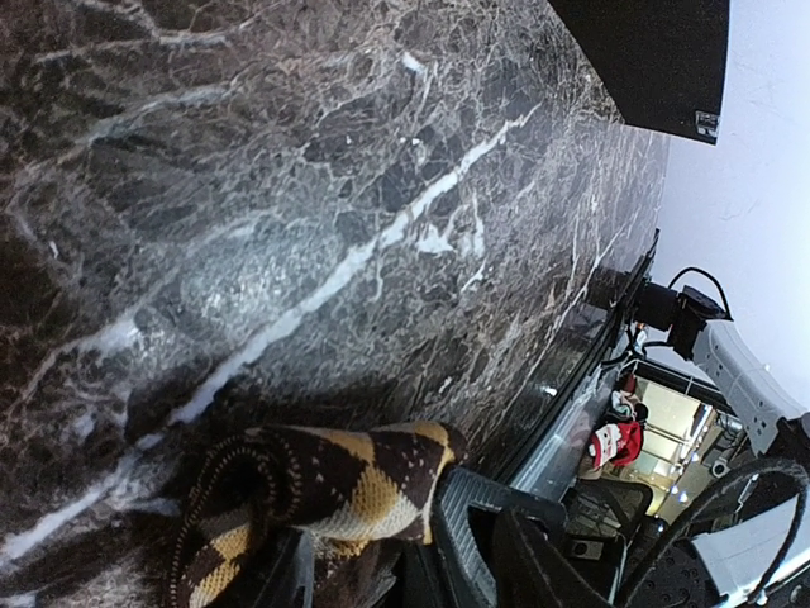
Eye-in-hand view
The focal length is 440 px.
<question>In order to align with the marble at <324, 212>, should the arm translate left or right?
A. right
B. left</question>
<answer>B</answer>
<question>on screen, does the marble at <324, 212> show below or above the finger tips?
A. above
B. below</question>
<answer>A</answer>
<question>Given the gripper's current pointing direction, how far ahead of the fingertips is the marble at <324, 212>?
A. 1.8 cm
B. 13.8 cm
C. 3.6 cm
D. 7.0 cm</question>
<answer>C</answer>
